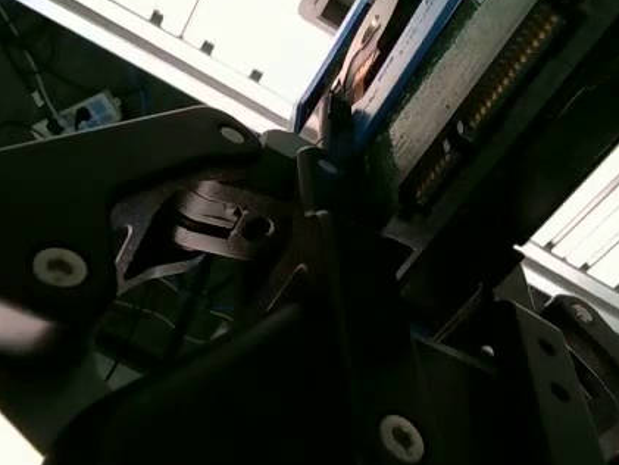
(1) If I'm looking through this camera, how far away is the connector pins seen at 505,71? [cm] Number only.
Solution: 9.7
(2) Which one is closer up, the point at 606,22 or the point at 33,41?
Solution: point at 606,22
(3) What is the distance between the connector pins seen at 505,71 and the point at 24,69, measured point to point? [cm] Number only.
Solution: 144.0
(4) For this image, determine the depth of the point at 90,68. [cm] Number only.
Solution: 130.0
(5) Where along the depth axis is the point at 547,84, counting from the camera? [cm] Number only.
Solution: 9.3
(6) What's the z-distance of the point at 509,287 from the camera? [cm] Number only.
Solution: 12.1
